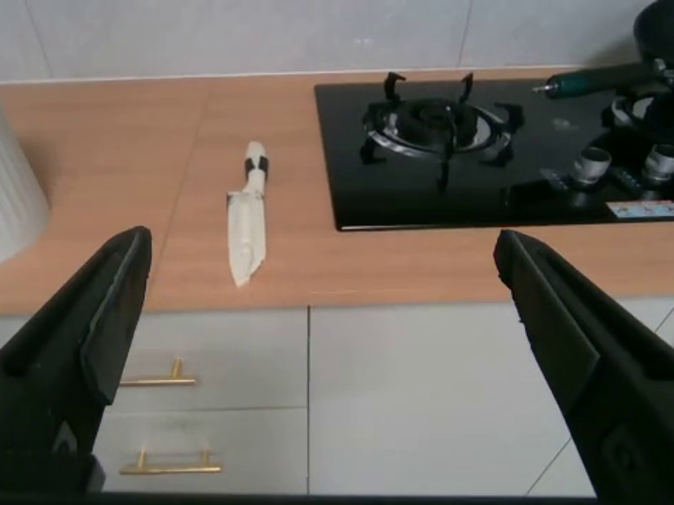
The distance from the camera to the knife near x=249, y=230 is 0.487 meters.
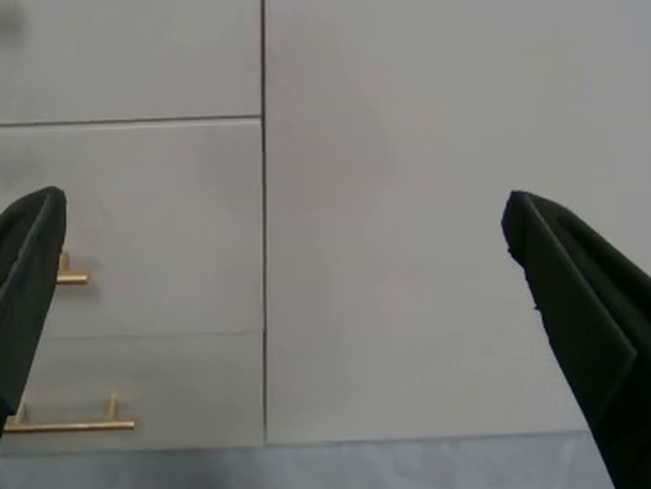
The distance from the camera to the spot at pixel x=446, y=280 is 0.519 meters.
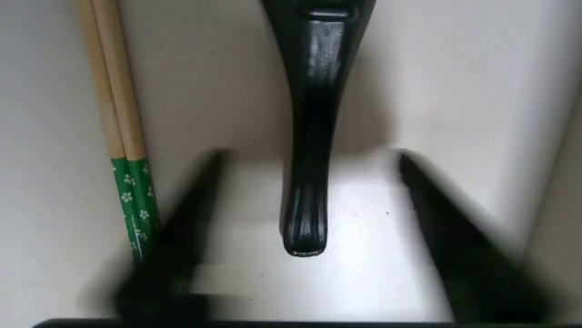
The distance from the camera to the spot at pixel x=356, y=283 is 0.193 meters.
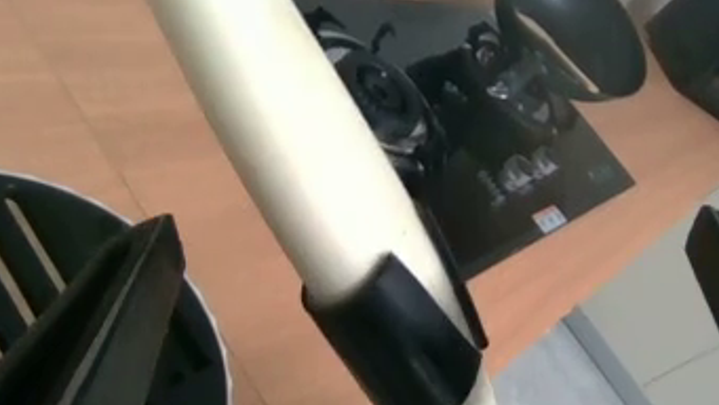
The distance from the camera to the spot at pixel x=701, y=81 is 1.559 meters.
